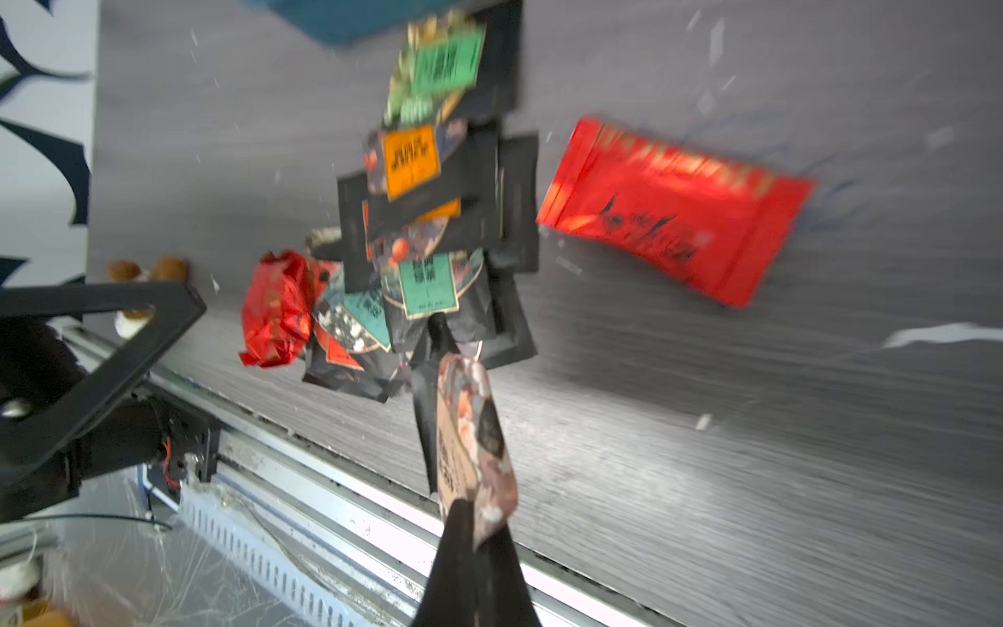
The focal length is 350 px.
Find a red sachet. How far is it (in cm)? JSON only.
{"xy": [698, 212], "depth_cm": 16.0}
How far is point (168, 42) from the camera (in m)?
0.395
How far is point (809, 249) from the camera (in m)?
0.152
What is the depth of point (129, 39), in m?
0.439
